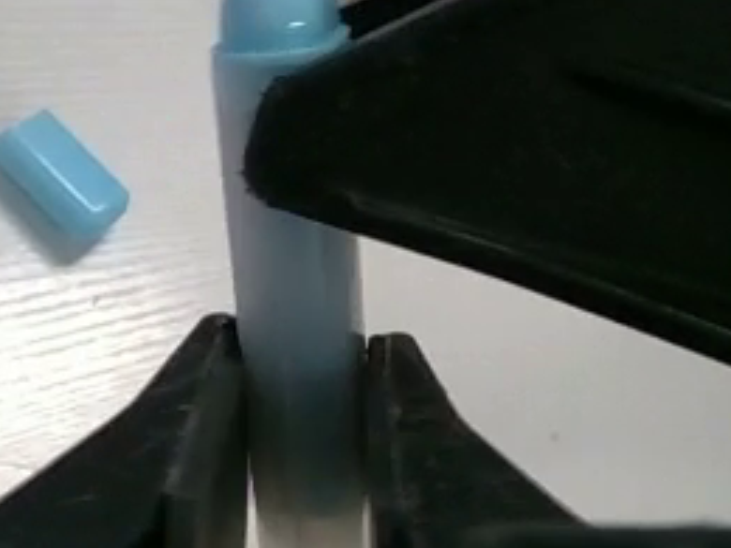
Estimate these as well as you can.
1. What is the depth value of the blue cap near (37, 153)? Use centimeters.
Roughly 32.7 cm.
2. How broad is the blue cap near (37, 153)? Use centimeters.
Roughly 2.3 cm.
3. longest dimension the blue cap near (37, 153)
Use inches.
Roughly 1.6 in.
